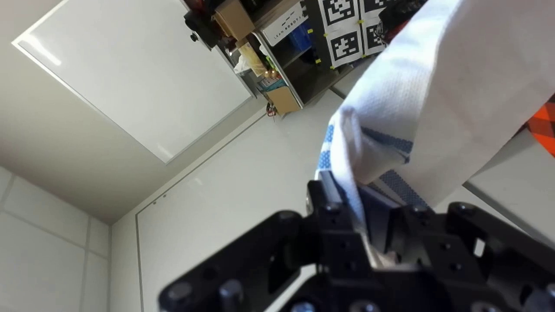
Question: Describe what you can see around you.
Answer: My black gripper is in the foreground, holding a white cloth with blue markings. Behind it are pale surfaces and a large white panel, and the view is strongly tilted. Near the top there are shelves with boxes and other clutter, next to sheets printed with black-and-white square markers.

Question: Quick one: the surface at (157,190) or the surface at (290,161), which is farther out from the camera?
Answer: surface at (157,190)

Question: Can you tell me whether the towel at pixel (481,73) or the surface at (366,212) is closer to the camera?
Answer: surface at (366,212)

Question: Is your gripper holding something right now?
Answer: Yes, my gripper is holding a piece of cloth.

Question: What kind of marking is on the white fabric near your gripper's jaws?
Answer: Blue stripes or bands

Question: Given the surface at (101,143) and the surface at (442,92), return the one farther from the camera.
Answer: surface at (101,143)

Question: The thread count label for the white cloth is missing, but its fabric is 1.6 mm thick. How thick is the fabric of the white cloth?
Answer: The fabric of the white cloth is 1.6 mm thick.

